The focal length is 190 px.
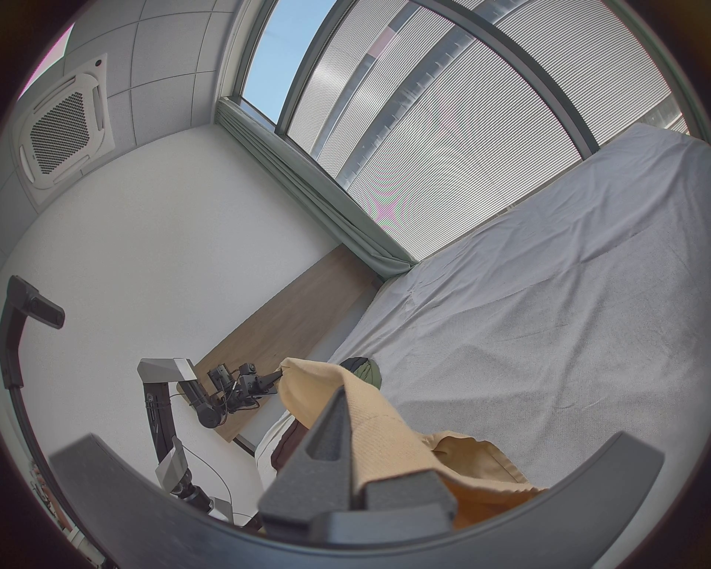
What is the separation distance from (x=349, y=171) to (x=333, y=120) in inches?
15.85

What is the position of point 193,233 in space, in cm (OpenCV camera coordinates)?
(-106.5, -33.7, 101.3)

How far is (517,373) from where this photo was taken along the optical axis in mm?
249

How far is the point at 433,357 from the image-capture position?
466 millimetres

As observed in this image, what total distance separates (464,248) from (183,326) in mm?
1540

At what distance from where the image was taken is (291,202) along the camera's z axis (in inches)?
60.03

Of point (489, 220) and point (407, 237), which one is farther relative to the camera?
point (407, 237)

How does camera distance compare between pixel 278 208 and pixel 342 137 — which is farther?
pixel 278 208

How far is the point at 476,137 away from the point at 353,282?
1223 mm

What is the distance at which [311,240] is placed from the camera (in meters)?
1.47

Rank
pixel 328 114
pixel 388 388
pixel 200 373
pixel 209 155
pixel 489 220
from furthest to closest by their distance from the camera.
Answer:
pixel 209 155, pixel 328 114, pixel 489 220, pixel 200 373, pixel 388 388

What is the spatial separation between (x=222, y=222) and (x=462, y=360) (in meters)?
1.53

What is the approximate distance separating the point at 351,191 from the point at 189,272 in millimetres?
1222

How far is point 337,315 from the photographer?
1.27 metres

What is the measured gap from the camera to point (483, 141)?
29.55 inches

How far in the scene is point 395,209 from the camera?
49.19 inches

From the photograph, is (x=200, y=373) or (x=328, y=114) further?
(x=328, y=114)

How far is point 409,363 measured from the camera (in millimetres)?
525

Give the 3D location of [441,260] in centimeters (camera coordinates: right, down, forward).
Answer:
(47.7, -13.0, 99.8)

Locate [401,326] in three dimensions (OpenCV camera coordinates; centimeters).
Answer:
(18.3, 16.5, 73.0)

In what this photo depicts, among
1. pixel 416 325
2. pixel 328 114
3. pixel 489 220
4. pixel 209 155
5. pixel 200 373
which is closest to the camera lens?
pixel 416 325

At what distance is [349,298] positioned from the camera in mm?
1368

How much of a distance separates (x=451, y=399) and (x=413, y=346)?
254 mm
